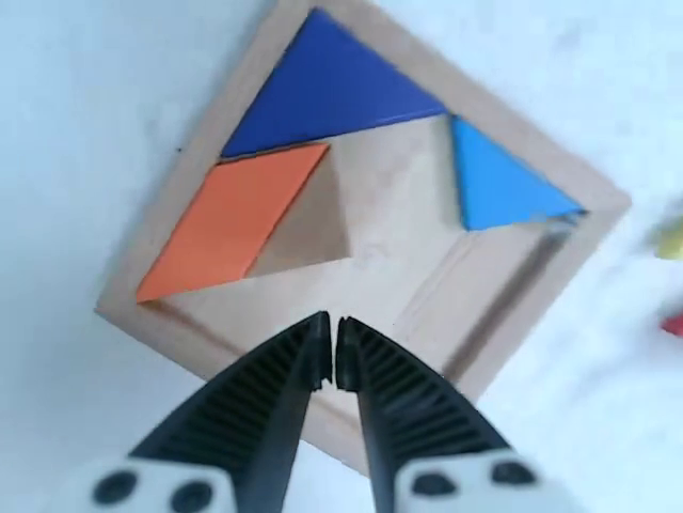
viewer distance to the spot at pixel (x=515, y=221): 0.150 m
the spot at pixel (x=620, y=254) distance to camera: 0.163 m
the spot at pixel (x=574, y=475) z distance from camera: 0.178 m
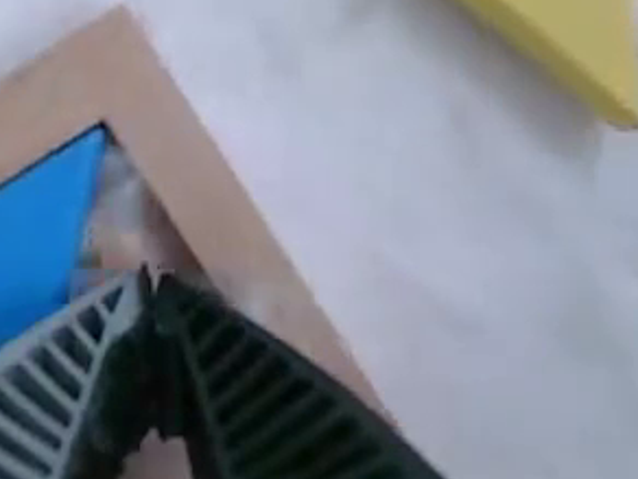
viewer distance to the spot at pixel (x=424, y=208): 0.123 m
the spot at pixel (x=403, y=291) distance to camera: 0.125 m
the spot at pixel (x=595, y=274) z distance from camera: 0.129 m
